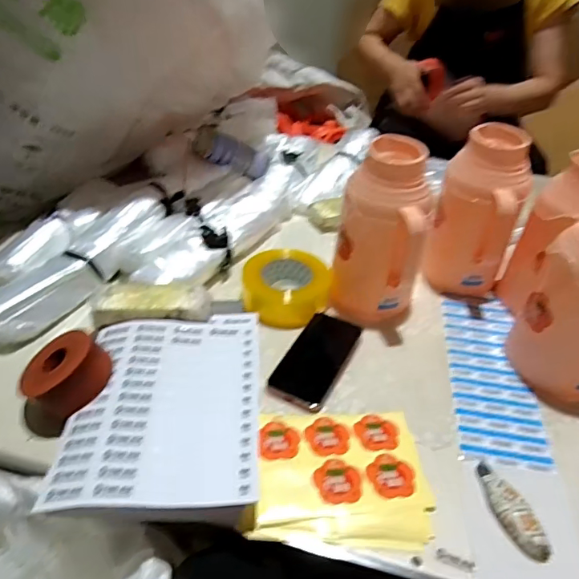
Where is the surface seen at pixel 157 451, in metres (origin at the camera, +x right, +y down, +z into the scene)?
(-0.139, 0.170, 0.520)

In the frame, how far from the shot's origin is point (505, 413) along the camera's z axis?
0.627m

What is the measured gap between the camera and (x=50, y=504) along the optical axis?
0.481m

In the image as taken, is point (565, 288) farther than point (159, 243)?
No

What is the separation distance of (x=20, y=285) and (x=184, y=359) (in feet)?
0.906

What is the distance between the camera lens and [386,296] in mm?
737

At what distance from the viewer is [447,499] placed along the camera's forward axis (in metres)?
0.530

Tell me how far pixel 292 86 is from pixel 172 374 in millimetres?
1676

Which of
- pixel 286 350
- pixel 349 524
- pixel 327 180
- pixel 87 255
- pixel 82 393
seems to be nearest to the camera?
pixel 349 524

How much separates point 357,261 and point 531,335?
250 mm

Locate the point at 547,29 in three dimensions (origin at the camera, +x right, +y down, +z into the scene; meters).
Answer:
(0.634, -0.640, 1.214)

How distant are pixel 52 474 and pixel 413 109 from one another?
3.601 ft

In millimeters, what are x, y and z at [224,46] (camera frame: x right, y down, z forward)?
(-110, -411, 835)

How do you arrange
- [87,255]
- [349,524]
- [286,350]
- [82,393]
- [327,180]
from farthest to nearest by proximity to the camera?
[327,180]
[87,255]
[286,350]
[82,393]
[349,524]

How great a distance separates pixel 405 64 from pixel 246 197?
0.618 m

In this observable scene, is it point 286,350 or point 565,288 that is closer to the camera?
point 565,288

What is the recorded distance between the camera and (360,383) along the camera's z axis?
0.654 metres

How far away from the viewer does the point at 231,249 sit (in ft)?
2.682

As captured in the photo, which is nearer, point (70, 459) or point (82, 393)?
point (70, 459)

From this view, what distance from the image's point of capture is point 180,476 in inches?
19.82

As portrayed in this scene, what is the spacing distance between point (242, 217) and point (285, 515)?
0.518m

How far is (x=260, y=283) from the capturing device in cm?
74.8

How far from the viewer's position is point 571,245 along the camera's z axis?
1.921 ft
